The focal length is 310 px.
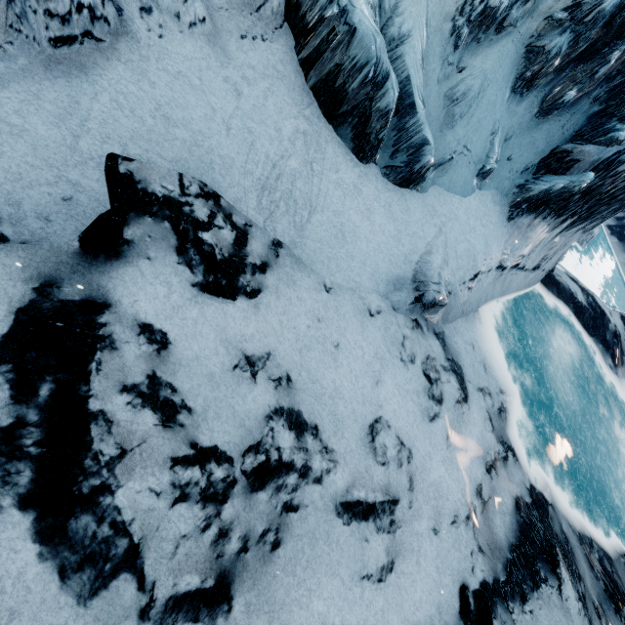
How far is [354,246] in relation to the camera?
270 inches

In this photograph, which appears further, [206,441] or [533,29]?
[533,29]

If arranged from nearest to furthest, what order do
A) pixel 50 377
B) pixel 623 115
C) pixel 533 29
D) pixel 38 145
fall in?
pixel 50 377
pixel 38 145
pixel 533 29
pixel 623 115

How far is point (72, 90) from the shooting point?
418cm

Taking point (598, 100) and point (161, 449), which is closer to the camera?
point (161, 449)

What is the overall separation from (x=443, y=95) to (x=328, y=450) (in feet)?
27.4

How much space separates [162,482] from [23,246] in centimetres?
336

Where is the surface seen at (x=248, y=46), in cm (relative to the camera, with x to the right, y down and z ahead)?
(-113, -470, 552)

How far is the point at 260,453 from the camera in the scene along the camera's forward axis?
4430 millimetres

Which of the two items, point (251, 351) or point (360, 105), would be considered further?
point (360, 105)

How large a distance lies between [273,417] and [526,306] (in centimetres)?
1367

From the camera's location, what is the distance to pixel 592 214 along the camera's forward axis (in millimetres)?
11297

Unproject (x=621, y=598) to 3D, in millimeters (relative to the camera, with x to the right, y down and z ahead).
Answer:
(8824, 8155, 8922)

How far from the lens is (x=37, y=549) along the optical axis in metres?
2.99

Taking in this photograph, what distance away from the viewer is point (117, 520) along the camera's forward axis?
3297 millimetres

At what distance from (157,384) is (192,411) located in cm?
57

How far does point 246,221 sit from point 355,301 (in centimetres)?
279

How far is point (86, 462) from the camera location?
3287 mm

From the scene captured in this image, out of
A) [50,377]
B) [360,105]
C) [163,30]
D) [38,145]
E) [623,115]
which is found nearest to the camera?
[50,377]

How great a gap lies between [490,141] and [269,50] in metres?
6.40

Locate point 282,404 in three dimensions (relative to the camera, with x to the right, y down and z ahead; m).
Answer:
(-0.47, 1.45, 4.93)

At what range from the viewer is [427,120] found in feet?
24.6

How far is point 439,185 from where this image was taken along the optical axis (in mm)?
8406
